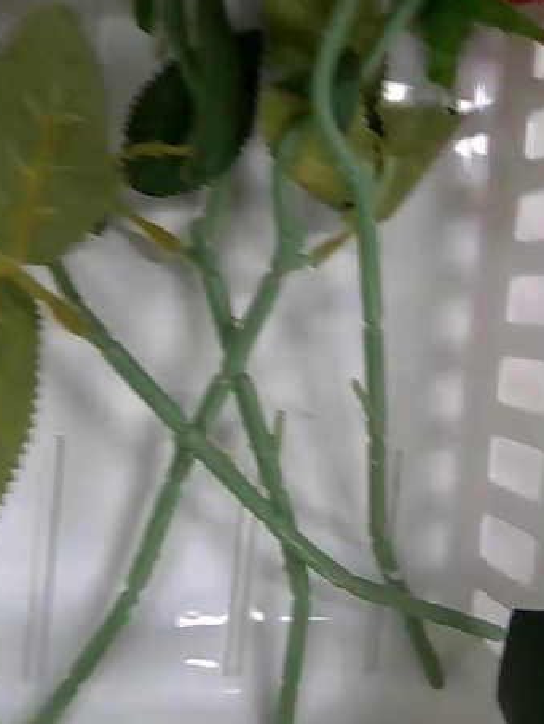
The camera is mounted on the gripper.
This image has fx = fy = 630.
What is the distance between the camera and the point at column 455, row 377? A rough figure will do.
That's 20 centimetres.

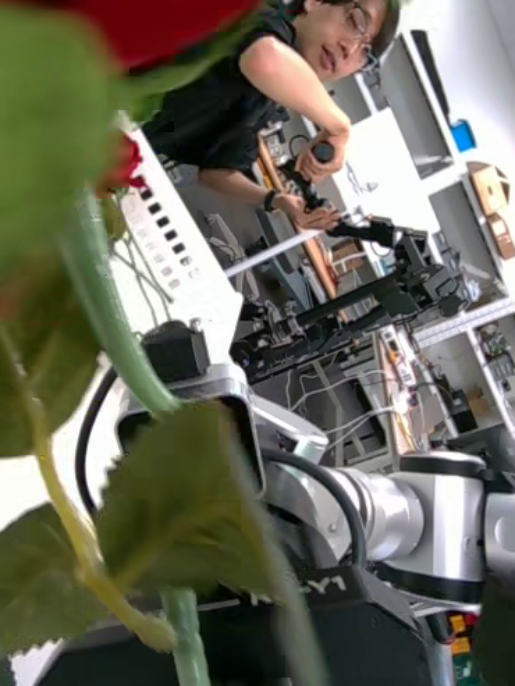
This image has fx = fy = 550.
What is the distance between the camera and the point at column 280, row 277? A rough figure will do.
That's 387 centimetres.

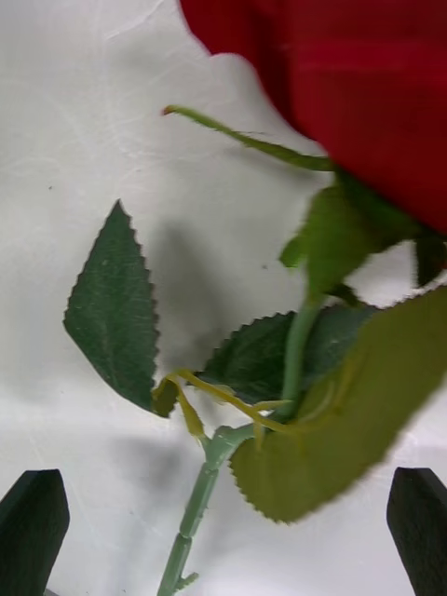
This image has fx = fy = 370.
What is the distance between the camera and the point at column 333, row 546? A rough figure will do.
That's 13 centimetres.

